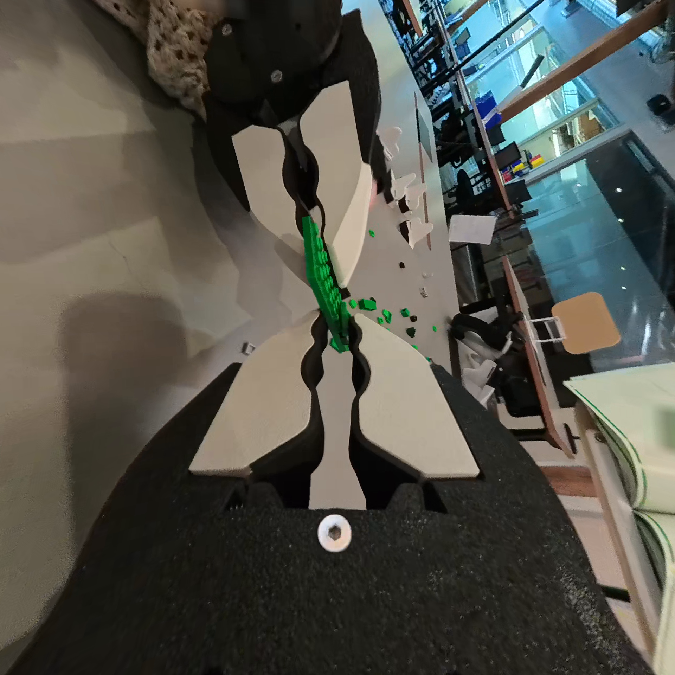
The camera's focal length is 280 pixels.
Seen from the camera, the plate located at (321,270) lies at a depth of 0.4 ft.
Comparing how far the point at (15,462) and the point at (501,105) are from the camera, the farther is the point at (501,105).
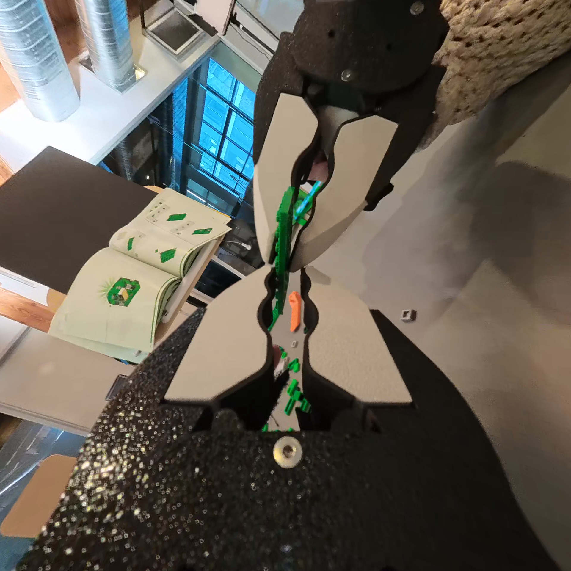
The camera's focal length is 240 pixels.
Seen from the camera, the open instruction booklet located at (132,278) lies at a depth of 1.5 ft.
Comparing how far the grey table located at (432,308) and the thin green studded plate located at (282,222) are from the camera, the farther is the grey table.
